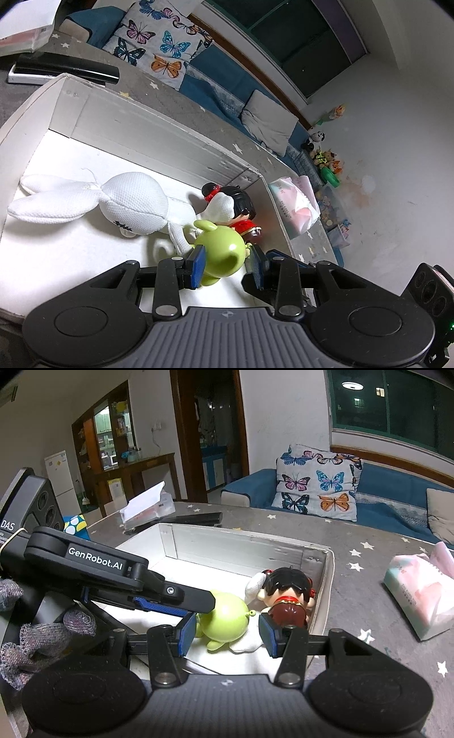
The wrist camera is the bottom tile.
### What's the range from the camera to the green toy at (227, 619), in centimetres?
Approximately 18.2 centimetres.

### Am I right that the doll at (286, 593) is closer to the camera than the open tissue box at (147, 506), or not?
Yes.

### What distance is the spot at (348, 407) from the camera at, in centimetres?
Approximately 152.1 centimetres.

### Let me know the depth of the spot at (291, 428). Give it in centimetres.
Approximately 152.5 centimetres.

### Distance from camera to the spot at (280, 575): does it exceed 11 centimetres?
Yes.

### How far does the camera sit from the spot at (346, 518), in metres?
Approximately 1.199 metres.

